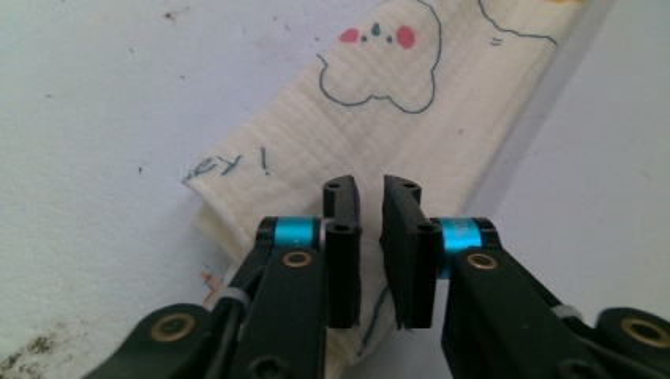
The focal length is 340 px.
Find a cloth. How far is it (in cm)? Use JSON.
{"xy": [400, 106], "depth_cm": 12.5}
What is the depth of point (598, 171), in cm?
13.5
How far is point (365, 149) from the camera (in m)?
0.11
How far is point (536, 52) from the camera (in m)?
0.16
